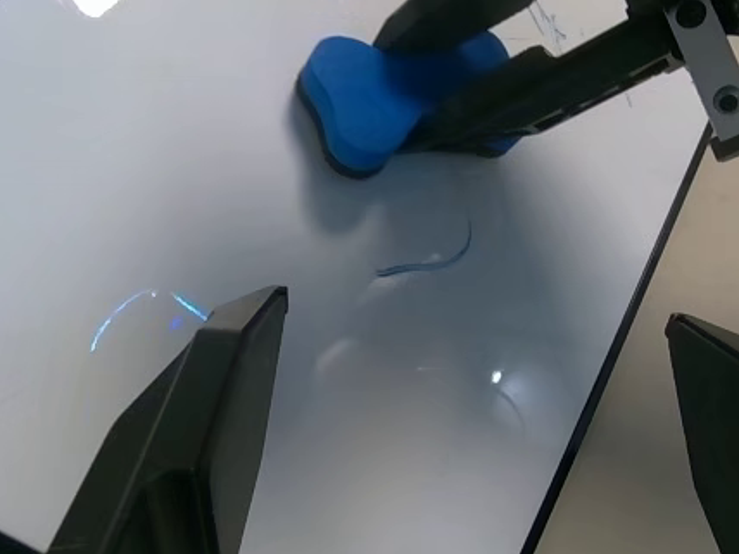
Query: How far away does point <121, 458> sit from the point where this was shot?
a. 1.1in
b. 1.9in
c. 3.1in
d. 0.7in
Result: c
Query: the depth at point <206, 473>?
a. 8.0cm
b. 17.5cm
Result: a
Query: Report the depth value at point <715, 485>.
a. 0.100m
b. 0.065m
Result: a
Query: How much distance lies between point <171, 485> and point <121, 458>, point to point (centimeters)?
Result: 0.7cm
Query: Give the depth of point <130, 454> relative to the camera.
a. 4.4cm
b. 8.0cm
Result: b
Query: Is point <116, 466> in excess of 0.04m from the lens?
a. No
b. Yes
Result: b
